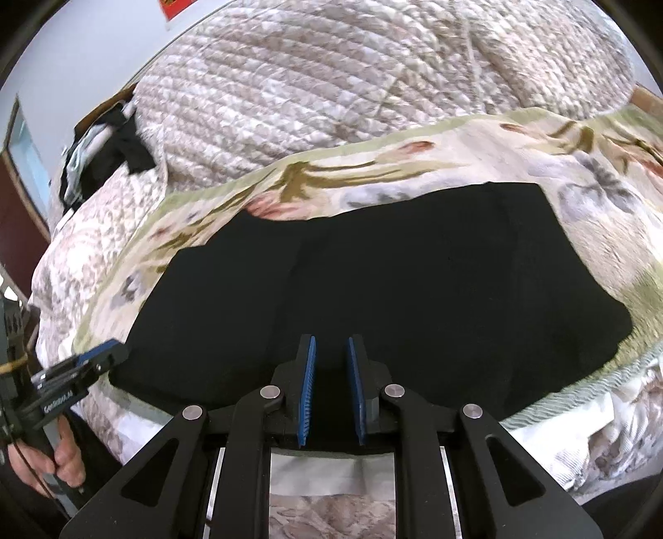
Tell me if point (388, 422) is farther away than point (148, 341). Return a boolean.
False

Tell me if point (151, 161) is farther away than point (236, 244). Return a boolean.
True

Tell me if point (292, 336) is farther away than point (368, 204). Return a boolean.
False

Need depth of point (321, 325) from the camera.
About 15.2 cm.

